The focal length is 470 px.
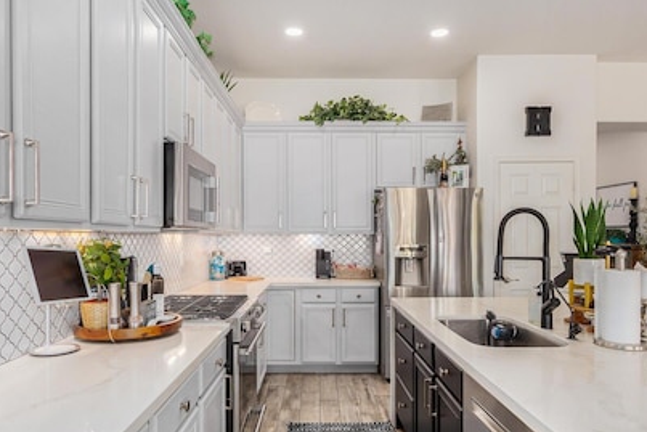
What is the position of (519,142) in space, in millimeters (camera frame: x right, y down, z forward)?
(1870, -694, 4515)

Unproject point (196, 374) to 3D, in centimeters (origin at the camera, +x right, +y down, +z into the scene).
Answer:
(-48, 61, 176)

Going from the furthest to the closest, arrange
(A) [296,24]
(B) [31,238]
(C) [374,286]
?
(C) [374,286]
(A) [296,24]
(B) [31,238]

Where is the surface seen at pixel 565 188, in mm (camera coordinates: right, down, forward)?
(2308, -250, 4482)

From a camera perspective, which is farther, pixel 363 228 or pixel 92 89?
pixel 363 228

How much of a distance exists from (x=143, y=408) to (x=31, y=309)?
89 cm

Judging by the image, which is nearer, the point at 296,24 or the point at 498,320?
the point at 498,320

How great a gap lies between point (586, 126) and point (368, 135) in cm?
207

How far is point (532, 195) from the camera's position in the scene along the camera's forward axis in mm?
4494

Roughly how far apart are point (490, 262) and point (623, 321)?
282cm

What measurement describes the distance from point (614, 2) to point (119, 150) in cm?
358

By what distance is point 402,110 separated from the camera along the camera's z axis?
16.9ft

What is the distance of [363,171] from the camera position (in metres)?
4.81

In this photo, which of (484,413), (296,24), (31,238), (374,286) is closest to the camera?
(484,413)

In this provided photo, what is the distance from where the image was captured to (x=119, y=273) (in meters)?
1.99

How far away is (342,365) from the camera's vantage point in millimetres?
4518

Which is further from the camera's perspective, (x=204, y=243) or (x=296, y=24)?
(x=204, y=243)

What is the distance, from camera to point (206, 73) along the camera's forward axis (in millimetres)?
3318

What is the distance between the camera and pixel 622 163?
6.30 metres

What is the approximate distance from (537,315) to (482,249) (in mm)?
2146

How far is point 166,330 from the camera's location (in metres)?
2.01

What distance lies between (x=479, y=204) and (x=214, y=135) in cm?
240

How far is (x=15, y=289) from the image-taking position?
1.66 meters
